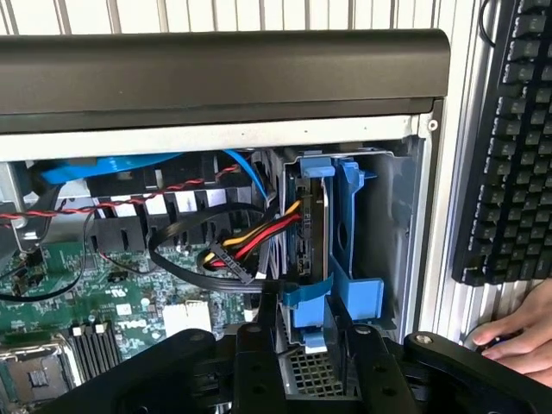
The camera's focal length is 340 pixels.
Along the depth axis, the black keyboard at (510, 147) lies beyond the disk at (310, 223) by 14 cm.
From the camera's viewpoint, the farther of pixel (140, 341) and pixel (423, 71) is pixel (140, 341).
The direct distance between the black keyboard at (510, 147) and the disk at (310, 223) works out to 25 cm.
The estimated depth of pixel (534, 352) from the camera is 36 cm.
